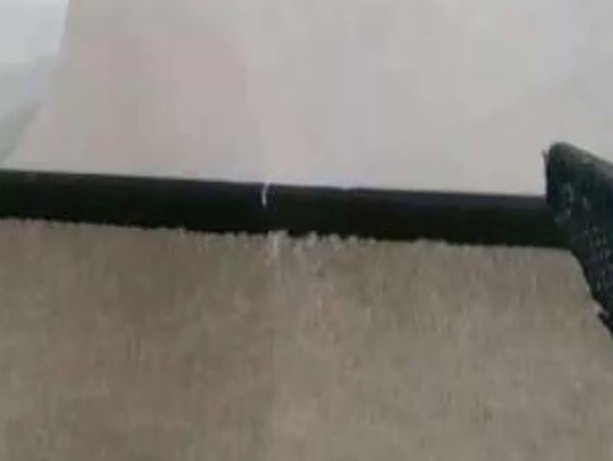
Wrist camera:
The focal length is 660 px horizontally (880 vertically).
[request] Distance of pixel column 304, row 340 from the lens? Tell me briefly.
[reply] 25.3 inches.
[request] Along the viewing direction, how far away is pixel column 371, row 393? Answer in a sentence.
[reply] It's roughly 24.7 inches from the lens.
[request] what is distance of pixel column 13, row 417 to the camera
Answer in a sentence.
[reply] I'd estimate 22.5 inches.
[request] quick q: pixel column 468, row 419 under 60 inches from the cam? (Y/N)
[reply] Y.
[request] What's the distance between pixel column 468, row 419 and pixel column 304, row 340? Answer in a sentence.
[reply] I get 5.9 inches.
